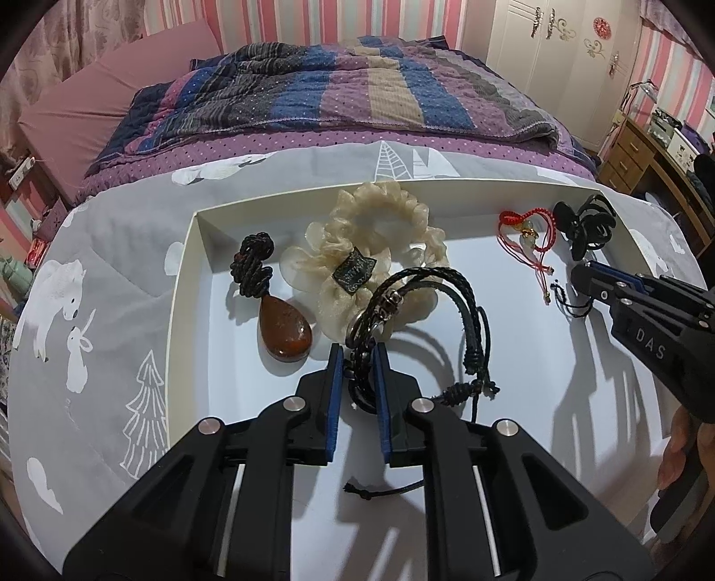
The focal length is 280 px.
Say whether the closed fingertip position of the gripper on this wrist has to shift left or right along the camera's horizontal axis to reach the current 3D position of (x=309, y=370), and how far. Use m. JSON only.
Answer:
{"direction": "left", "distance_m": 0.023}

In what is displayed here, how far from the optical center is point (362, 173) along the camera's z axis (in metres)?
0.202

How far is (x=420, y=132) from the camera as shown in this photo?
2.393 ft

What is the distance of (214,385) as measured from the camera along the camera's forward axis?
120 millimetres

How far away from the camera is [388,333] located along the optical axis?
5.29 inches

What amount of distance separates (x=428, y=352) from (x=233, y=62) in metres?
1.681

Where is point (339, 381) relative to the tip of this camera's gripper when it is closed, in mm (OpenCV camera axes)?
(-6, -1, -37)

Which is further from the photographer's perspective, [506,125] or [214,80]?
[214,80]

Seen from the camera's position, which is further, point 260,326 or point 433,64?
point 433,64

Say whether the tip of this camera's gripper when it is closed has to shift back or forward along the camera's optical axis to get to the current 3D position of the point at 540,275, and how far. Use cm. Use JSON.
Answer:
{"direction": "forward", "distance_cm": 2.9}

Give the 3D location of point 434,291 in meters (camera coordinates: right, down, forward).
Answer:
(0.041, 0.003, 0.143)

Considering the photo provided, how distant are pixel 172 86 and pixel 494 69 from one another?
2.110 m

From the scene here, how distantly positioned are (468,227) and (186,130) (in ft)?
3.356

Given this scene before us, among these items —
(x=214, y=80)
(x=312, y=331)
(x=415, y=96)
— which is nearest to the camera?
(x=312, y=331)

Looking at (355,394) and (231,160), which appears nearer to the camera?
(355,394)

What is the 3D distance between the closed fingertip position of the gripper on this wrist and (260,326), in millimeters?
50

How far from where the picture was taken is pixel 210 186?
194mm

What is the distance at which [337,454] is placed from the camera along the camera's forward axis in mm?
107

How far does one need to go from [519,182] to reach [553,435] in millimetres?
163

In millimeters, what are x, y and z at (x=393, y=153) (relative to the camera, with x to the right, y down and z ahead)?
(31, -112, 214)

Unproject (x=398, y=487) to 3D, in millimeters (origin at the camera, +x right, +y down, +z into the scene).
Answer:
(19, 91, 99)

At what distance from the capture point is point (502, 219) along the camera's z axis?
0.572ft

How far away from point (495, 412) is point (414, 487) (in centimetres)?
5.5

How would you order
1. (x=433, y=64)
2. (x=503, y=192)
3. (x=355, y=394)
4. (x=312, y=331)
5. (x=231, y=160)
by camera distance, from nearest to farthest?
(x=355, y=394) → (x=312, y=331) → (x=503, y=192) → (x=231, y=160) → (x=433, y=64)

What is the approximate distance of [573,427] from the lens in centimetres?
10.7

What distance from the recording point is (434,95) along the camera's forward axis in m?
0.802

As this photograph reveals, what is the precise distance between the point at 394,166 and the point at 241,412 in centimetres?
20.1
